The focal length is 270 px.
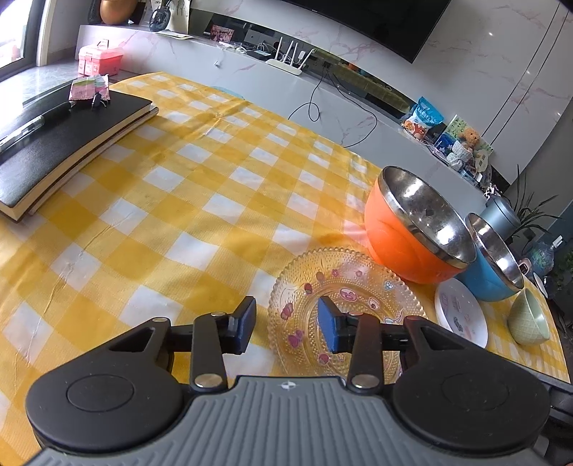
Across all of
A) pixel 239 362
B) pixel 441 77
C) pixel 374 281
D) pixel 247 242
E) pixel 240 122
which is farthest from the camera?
pixel 441 77

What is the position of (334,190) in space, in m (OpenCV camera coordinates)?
(0.055, -0.056, 0.306)

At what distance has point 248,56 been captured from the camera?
1.156 meters

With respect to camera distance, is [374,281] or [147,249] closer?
[147,249]

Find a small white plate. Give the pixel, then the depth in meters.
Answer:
[460,312], 0.250 meters

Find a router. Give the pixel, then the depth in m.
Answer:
(284, 66), 1.202 m

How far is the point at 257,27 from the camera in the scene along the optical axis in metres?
1.214

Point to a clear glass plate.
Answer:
(351, 286)

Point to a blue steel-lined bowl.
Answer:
[483,283]

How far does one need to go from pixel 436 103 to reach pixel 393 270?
1.567 metres

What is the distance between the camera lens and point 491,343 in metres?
0.243

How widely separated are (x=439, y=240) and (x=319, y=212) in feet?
0.435

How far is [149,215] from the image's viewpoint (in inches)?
6.95

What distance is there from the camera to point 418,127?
53.11 inches

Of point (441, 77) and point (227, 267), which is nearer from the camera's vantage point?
point (227, 267)

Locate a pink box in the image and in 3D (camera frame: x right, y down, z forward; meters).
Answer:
(100, 59), at (-1.061, -1.019, 0.970)

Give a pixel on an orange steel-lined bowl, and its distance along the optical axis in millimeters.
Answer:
(394, 236), 200 millimeters

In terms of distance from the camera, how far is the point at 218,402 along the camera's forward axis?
0.169 feet

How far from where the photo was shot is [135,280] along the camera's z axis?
141 millimetres

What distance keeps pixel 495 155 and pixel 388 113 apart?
824 mm

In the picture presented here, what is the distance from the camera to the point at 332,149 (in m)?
0.391

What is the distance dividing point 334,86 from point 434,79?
617 mm

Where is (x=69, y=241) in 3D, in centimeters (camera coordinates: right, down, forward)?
(-14.4, 0.2, 13.3)
